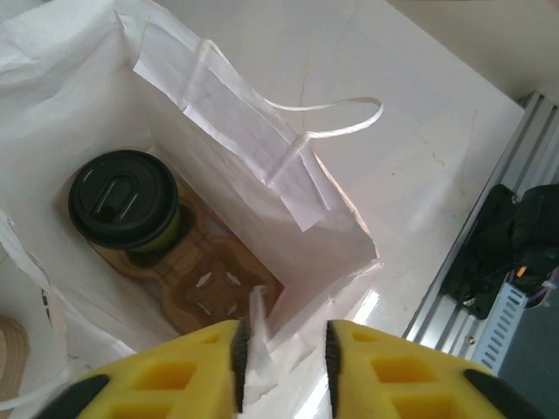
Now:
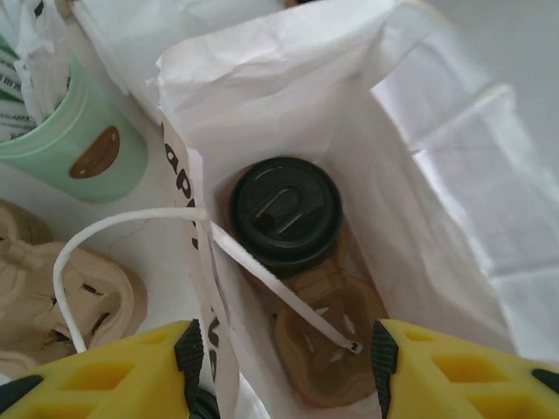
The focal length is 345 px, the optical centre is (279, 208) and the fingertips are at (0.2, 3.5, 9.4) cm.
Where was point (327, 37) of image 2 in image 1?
[67, 34]
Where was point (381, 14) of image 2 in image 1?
[106, 6]
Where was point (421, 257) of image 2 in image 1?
[237, 192]
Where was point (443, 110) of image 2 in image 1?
[185, 71]
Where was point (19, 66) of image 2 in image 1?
out of view
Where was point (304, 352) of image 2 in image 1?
[200, 317]
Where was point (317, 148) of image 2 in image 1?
[141, 137]
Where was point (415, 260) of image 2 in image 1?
[237, 198]
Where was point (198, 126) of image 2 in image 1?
out of view
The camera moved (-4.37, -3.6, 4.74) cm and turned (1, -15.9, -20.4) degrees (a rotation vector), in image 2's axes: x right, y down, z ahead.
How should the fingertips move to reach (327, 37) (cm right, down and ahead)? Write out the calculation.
In image 1: (67, 34)
Lens distortion: small
Without the rotation = (67, 34) rotated by (-1, 15.9, 20.4) degrees = (244, 17)
Disparity in x = 244 - 327 = -83 px
Pixels from centre = 244 - 279 = -35 px
Depth = (focal length * move right - pixels from centre * move ahead) / disparity = (345 * (-4.37) - (-35) * 4.74) / (-83) = (-1507.65 - (-165.9)) / (-83) = -1341.75 / (-83) = 16.2 cm
Right of the camera = (x - centre x) * depth / focal length = (327 - 279) * 16.2 / 345 = 2.3 cm
Down from the camera = (y - centre y) * depth / focal length = (37 - 208) * 16.2 / 345 = -8.0 cm
Offset = (right, down, depth) - fingertips = (2.3, -8.0, 16.2) - (0.2, 3.5, 9.4) = (2.1, -11.5, 6.8) cm
Between the fingers? no
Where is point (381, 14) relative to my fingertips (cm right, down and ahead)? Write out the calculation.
In image 1: (106, 6)
Lens distortion: small
Without the rotation = (106, 6) rotated by (-1, 15.9, 20.4) degrees = (284, -1)
Disparity in x = 284 - 381 = -97 px
Pixels from centre = 284 - 279 = 5 px
Depth = (focal length * move right - pixels from centre * move ahead) / disparity = (345 * (-4.37) - 5 * 4.74) / (-97) = (-1507.65 - 23.7) / (-97) = -1531.35 / (-97) = 15.8 cm
Right of the camera = (x - centre x) * depth / focal length = (381 - 279) * 15.8 / 345 = 4.7 cm
Down from the camera = (y - centre y) * depth / focal length = (14 - 208) * 15.8 / 345 = -8.9 cm
Offset = (right, down, depth) - fingertips = (4.7, -8.9, 15.8) - (0.2, 3.5, 9.4) = (4.5, -12.4, 6.4) cm
Between the fingers? no
